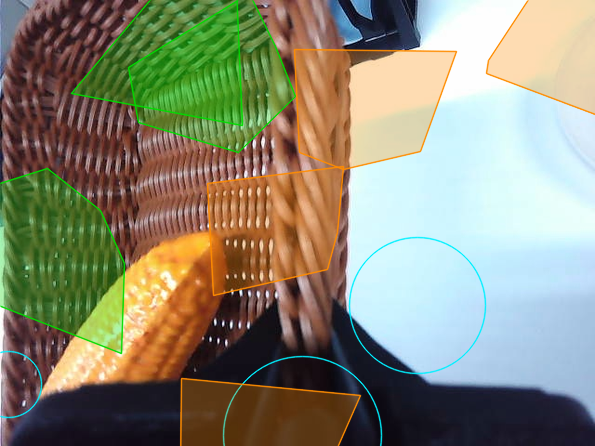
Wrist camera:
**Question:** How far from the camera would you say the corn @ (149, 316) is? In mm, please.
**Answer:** Maybe 158 mm.

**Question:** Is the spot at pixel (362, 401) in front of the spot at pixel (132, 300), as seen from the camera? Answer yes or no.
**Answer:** yes

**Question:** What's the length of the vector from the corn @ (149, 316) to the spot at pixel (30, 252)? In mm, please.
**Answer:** My estimate is 96 mm.

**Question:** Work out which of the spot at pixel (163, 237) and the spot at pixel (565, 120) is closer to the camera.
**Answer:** That's the spot at pixel (163, 237).

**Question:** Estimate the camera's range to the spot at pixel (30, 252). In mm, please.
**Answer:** I'd say 210 mm.

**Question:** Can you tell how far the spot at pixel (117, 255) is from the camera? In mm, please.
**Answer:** 235 mm from the camera.

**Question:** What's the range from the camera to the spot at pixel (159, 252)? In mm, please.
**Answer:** Maybe 173 mm.

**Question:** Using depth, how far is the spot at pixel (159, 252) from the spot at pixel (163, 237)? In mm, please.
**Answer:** Close to 49 mm.

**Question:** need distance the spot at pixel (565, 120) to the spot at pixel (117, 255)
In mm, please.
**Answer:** That's roughly 329 mm.

